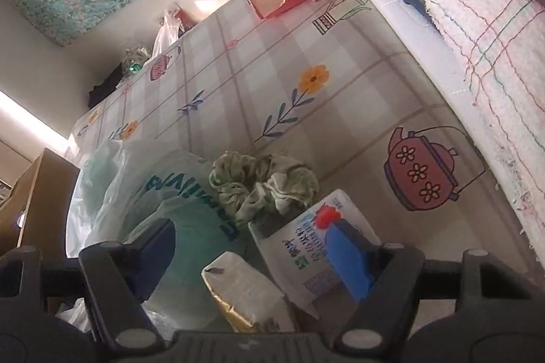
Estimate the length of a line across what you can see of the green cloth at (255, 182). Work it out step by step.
Actual size ≈ 6.6 cm
Opposite edges: (218, 193), (309, 168)
Size in the image = √((309 − 218)² + (193 − 168)²) = 94 px
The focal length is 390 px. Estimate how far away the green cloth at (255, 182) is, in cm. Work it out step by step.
Depth = focal length × actual size ÷ size in the image = 390 × 6.6 ÷ 94 = 27.4 cm
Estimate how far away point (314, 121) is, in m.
0.33
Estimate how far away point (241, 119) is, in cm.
40.7
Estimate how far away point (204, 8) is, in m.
1.99
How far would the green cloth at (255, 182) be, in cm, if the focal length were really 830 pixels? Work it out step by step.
Depth = focal length × actual size ÷ size in the image = 830 × 6.6 ÷ 94 = 58.3 cm
